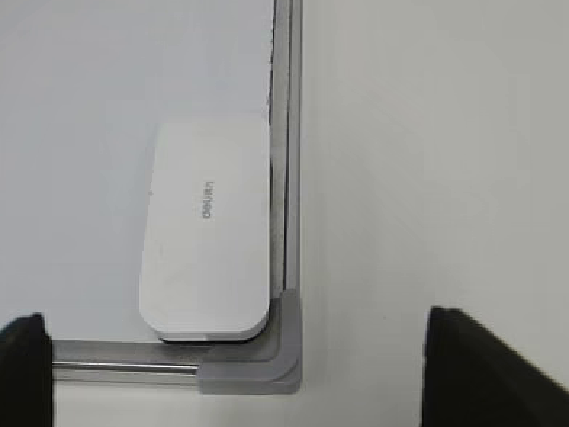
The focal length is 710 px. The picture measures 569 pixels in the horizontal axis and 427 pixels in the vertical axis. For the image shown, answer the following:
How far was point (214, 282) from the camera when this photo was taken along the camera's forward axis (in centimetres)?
33.0

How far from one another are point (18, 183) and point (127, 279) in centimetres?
9.2

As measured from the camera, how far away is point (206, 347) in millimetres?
334

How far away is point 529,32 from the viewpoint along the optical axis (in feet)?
1.542

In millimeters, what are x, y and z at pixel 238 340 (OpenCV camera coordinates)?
(-22, 60, 335)

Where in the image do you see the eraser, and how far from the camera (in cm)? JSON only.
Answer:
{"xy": [206, 230], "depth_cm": 34.8}

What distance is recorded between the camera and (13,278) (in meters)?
0.364

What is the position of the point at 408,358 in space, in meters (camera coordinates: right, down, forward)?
(0.059, 0.069, 0.347)

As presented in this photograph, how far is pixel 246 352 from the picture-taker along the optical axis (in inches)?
13.10

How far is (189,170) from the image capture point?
0.372 metres

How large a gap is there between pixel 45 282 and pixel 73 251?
0.022 meters

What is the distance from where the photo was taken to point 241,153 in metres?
0.375

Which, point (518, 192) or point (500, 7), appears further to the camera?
point (500, 7)

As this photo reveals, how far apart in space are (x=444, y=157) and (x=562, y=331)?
115 mm

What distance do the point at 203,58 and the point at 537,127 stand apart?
205 mm

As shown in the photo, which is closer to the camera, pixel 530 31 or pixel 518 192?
pixel 518 192

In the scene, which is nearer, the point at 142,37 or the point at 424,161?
the point at 424,161

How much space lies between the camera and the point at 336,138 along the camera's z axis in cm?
42.1
